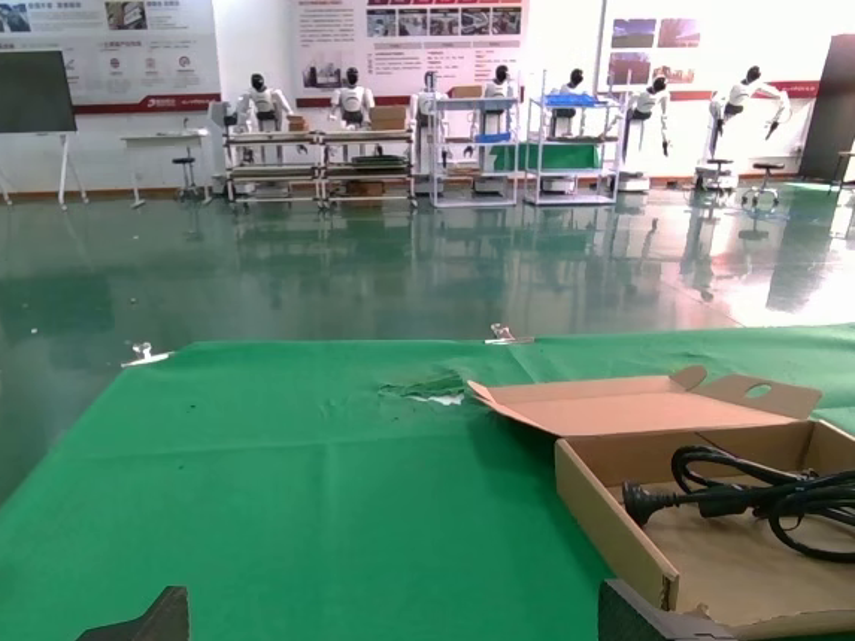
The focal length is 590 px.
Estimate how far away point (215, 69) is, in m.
5.174
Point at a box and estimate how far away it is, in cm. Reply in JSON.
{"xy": [724, 570], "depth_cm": 43.0}
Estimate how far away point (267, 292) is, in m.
3.211
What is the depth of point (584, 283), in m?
3.224
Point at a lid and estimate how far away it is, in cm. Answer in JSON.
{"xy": [621, 406], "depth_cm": 63.8}
